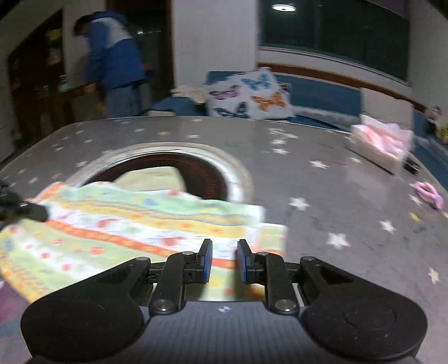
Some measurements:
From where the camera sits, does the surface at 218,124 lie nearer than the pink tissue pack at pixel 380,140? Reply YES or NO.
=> NO
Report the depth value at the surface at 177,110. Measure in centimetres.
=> approximately 120.6 centimetres
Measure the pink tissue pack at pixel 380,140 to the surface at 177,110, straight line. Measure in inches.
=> approximately 45.4 inches
